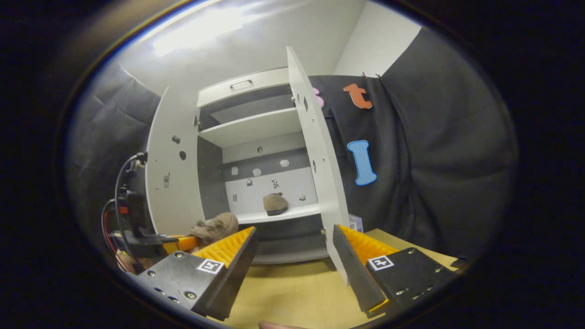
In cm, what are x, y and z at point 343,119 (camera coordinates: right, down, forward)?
(32.5, -35.6, 86.4)

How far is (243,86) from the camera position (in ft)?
1.912

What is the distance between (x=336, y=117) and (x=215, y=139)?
0.744 metres

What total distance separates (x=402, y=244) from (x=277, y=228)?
0.694 m

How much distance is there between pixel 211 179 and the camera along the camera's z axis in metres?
0.643

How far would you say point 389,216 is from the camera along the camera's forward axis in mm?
799

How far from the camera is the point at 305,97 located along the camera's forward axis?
1.063 feet

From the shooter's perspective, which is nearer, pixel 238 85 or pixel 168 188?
pixel 168 188

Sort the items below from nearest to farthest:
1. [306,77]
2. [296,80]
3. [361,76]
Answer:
[306,77], [296,80], [361,76]

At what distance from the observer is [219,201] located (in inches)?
26.50

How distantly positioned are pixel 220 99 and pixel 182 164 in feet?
1.306

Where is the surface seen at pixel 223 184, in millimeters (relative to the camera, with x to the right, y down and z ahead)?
(-394, 109, 755)

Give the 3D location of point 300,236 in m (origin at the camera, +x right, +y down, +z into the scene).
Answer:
(0.045, 0.437, 0.742)

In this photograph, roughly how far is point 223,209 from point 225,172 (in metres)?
0.244

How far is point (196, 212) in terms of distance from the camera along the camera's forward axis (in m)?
0.449

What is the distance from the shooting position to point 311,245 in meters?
0.602

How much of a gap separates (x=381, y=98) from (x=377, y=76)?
1.263ft

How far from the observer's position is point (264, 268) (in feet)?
1.898

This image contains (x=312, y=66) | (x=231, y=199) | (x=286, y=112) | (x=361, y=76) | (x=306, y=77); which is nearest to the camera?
(x=306, y=77)

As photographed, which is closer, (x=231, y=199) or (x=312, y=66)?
(x=231, y=199)

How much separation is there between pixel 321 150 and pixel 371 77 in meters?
1.234

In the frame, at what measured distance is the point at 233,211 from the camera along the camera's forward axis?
0.757m
